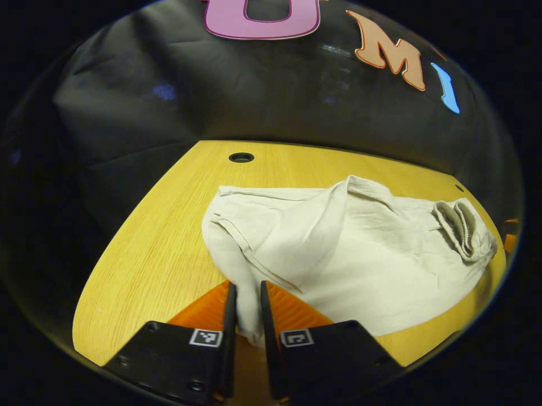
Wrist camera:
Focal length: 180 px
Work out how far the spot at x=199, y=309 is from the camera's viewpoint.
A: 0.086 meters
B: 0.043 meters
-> A
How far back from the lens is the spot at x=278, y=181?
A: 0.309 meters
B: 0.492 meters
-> A
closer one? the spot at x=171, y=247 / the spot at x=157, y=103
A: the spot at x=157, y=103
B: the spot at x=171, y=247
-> B
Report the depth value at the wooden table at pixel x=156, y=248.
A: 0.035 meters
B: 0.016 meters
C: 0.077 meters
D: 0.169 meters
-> D
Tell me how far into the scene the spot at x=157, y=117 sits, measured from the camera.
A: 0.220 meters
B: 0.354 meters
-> B
